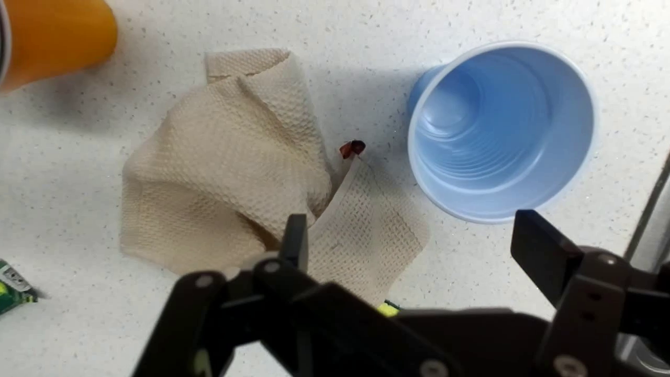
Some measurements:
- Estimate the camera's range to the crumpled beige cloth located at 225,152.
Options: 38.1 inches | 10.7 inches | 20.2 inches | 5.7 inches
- 10.7 inches
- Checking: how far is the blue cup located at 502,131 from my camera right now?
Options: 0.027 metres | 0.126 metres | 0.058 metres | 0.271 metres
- 0.271 metres
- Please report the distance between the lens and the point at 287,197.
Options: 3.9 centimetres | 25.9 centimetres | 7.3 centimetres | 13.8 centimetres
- 25.9 centimetres
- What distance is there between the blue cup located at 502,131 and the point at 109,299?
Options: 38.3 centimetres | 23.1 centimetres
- 38.3 centimetres
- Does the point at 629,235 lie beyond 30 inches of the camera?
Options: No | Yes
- No
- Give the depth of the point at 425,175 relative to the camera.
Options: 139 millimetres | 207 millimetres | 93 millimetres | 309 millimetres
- 207 millimetres
